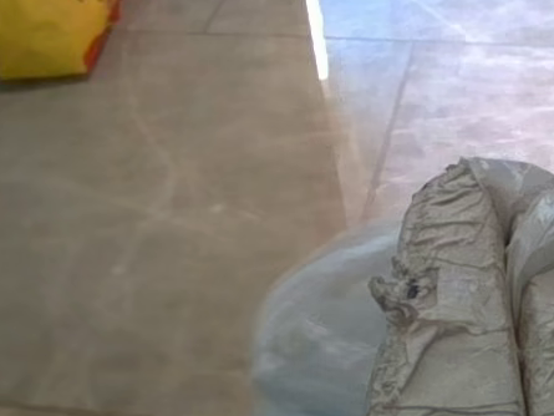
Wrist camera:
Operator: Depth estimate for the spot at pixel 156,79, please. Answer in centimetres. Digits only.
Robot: 149.9
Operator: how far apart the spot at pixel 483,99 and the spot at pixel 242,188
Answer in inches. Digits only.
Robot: 16.8
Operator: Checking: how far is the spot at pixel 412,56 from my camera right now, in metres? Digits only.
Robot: 1.440
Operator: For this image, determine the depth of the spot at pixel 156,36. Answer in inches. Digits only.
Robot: 63.5
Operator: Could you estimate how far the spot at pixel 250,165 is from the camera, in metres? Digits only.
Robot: 1.277
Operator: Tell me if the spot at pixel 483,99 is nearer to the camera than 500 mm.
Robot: no
